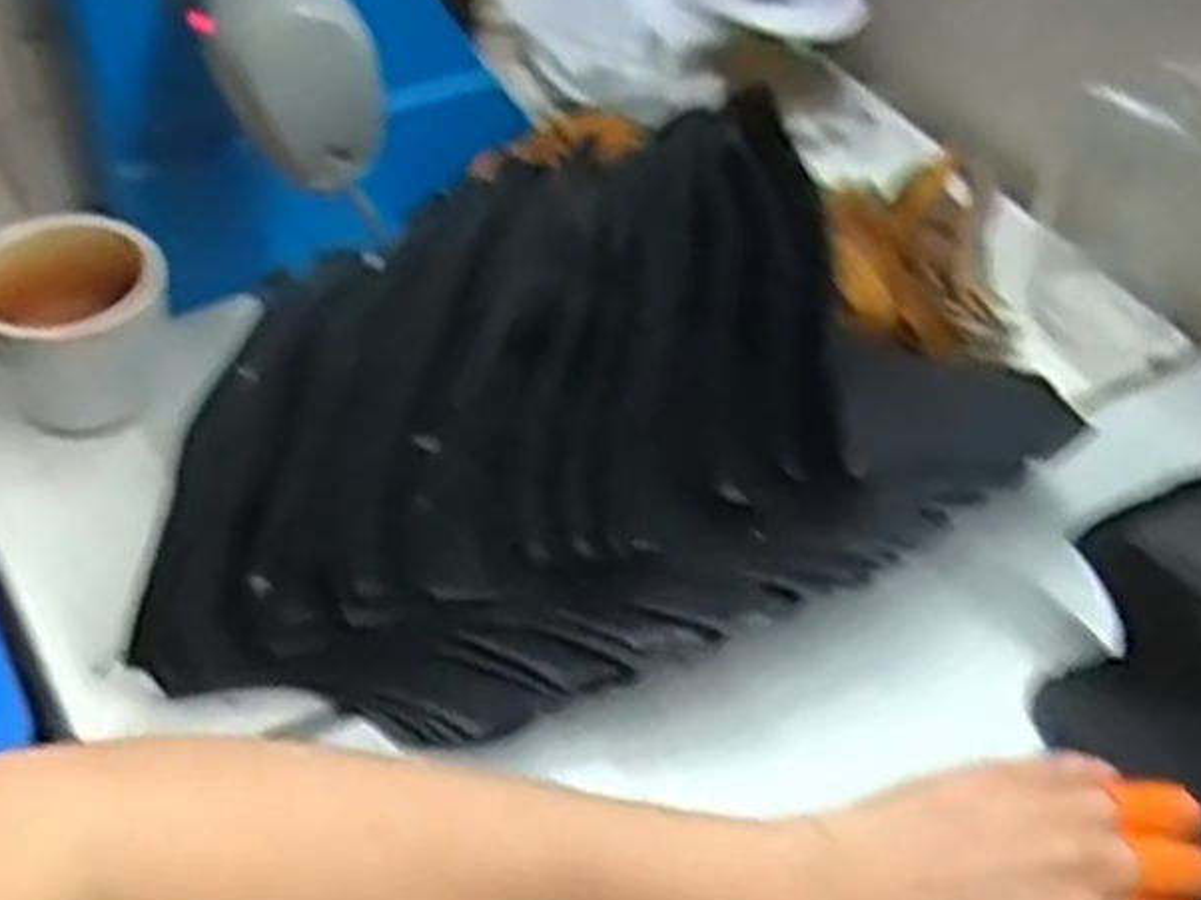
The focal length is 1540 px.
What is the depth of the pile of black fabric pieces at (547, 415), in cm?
55.6
